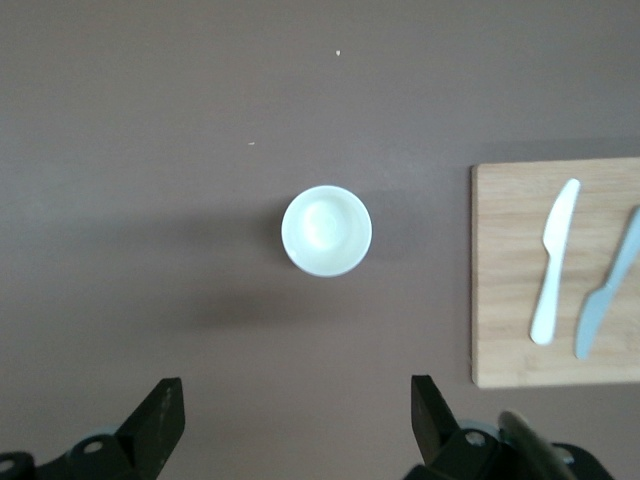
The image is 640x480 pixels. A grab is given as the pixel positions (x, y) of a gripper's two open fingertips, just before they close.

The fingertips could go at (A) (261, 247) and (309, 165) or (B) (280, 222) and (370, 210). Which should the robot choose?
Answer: B

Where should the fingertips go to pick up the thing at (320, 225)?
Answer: [[304, 273], [321, 179]]

